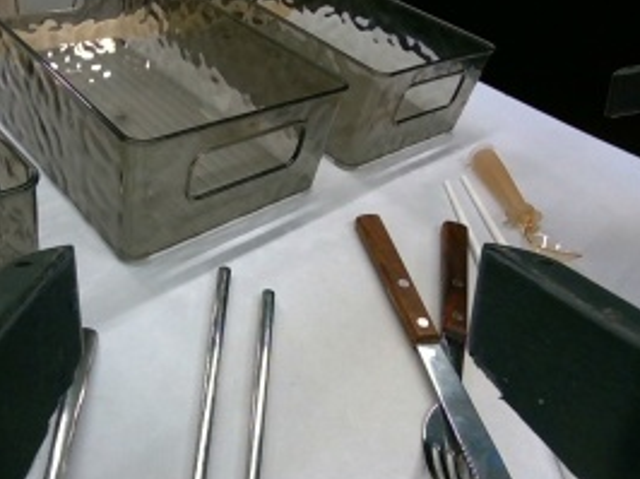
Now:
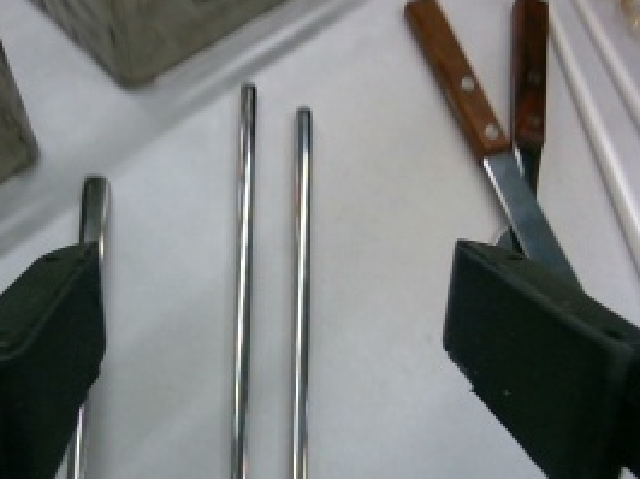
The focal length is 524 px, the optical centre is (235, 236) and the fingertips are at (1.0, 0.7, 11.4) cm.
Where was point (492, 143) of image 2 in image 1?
[423, 331]
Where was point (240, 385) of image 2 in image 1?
out of view
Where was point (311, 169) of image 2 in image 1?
[272, 339]
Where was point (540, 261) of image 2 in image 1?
[466, 435]
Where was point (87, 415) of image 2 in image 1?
out of view
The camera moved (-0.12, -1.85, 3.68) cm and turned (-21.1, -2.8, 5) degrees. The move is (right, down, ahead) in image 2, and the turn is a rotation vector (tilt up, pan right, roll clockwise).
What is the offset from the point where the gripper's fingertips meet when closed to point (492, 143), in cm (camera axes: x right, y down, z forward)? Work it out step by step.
Same point in image 1: (423, 331)
Lens distortion: small
Without the rotation = (423, 331) rotated by (21.1, 2.8, -5) degrees = (453, 117)
Parallax in x = 453 - 492 = -39 px
Pixels from centre = 453 - 235 = 218 px
Depth = (focal length × move right - pixels from centre × move ahead) / parallax = (524 × (-0.12) - 218 × 3.68) / (-39) = (-62.88 - 802.24) / (-39) = -865.12 / (-39) = 22.2 cm
Right of the camera = (x - centre x) × depth / focal length = (492 - 235) × 22.2 / 524 = 10.9 cm
Down from the camera = (y - centre y) × depth / focal length = (143 - 236) × 22.2 / 524 = -3.9 cm
From the fingertips = (right, down, depth) - fingertips = (10.9, -3.9, 22.2) - (1.0, 0.7, 11.4) = (9.9, -4.6, 10.8) cm
Between the fingers? no
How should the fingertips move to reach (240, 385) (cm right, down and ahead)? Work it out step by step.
Same point in image 1: out of view, so can't triangulate
Depth by eye ≈ 17.6 cm
Right of the camera = (x - centre x) × depth / focal length = (240 - 235) × 17.6 / 524 = 0.2 cm
Down from the camera = (y - centre y) × depth / focal length = (385 - 236) × 17.6 / 524 = 5.0 cm
From the fingertips = (right, down, depth) - fingertips = (0.2, 5.0, 17.6) - (1.0, 0.7, 11.4) = (-0.8, 4.3, 6.2) cm
Between the fingers? no
